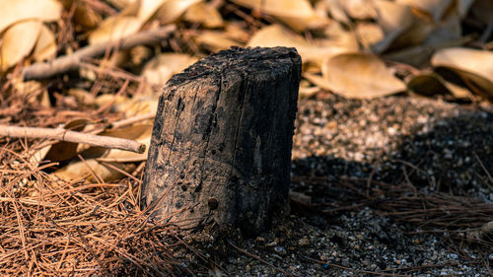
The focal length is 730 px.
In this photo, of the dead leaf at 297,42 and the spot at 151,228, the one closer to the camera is the spot at 151,228.
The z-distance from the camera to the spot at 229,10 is 876 mm.
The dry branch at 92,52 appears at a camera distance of 776 mm.
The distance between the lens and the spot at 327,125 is 709 mm.
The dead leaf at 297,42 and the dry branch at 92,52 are 219 mm apart.
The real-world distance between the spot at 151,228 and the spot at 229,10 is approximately 426 mm.
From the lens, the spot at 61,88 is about 768 mm away.
